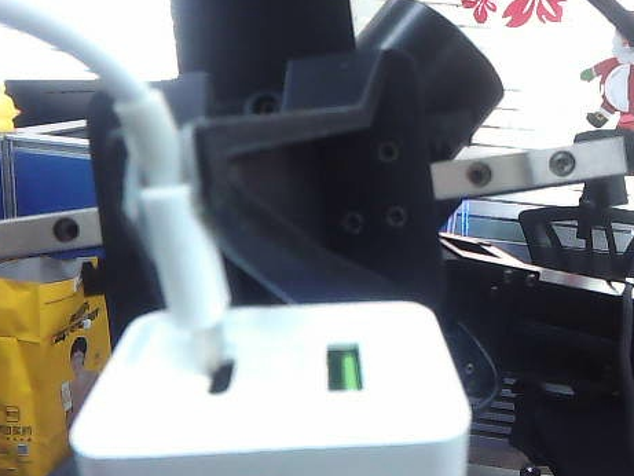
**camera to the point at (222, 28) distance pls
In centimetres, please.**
16.9 centimetres

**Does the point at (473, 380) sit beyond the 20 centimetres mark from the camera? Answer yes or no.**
yes

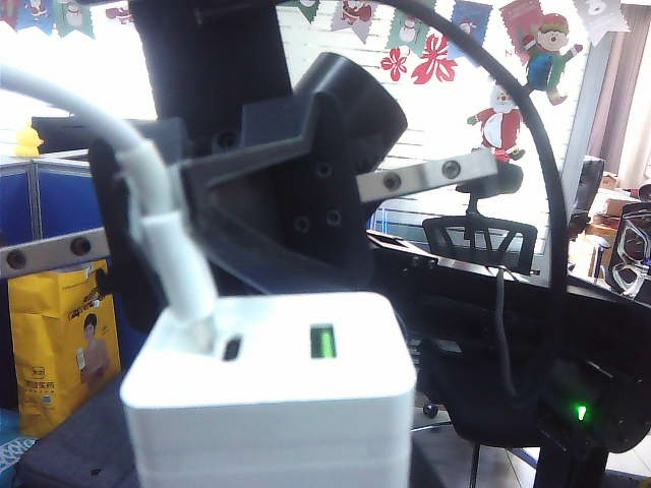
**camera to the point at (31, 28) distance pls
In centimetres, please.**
200.4 centimetres

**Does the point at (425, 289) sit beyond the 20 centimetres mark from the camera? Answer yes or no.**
yes

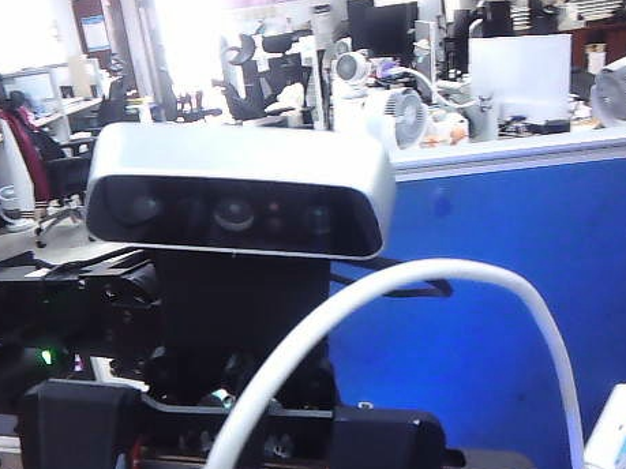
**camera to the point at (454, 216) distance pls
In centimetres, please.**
60.1 centimetres

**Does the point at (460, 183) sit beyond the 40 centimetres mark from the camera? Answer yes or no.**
yes

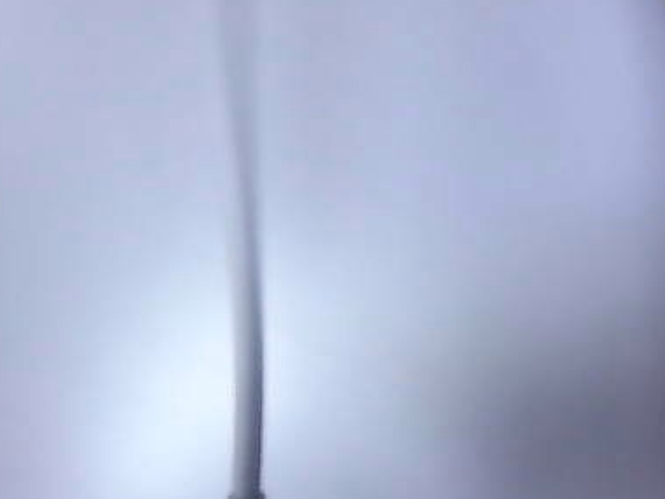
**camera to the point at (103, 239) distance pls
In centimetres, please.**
16.5 centimetres

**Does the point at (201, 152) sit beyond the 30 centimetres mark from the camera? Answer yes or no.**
no

